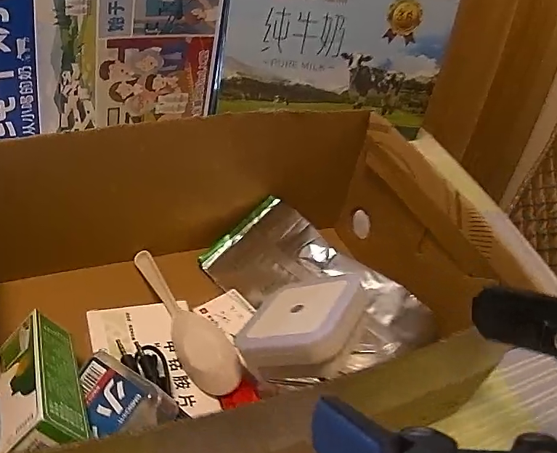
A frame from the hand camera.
From the point at 71,9, how far is the point at 218,330? In centimetres, please.
Answer: 32 cm.
How far is the point at 527,9 from where the picture was taken? In centimetres, please.
Answer: 84 cm.
Distance, the point at 282,166 to the point at 393,230? In centimetres, please.
Answer: 10 cm.
Judge whether the point at 444,321 lies more than 80 cm away from the camera. (yes/no)
Answer: No.
What is the depth value of the point at 123,240? In centimetres, please.
Answer: 41 cm.
Which is farther away in this picture, the point at 218,330 or the point at 71,9?
Answer: The point at 71,9.
What's the z-distance of the point at 393,230 from the camera? In centimetres, please.
Answer: 44 cm.
